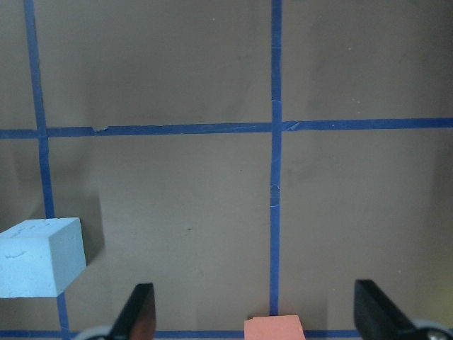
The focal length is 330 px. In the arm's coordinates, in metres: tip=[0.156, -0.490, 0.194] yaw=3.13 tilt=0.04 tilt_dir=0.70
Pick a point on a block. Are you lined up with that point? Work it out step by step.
Block: at (41, 251)
Where the gripper would land: (245, 203)
Gap right in the picture ~ -0.184 m
Gap up in the picture ~ -0.028 m
Picture right, in the arm's axes = (cos(yaw), sin(yaw)) = (cos(3.13), sin(3.13)) = (-1.000, 0.012)
Picture up, in the arm's axes = (-sin(yaw), cos(yaw)) = (-0.012, -1.000)
Move = gap right * picture right + gap up * picture up = -0.184 * (-1.000, 0.012) + (-0.028) * (-0.012, -1.000) = (0.184, 0.026) m
Target = tip + move = (0.156, -0.490) + (0.184, 0.026) = (0.340, -0.464) m
Length of the move = sqrt(0.184**2 + 0.026**2) = 0.186 m
Lined up (within 0.02 m)? 0.186 >= 0.02, so no
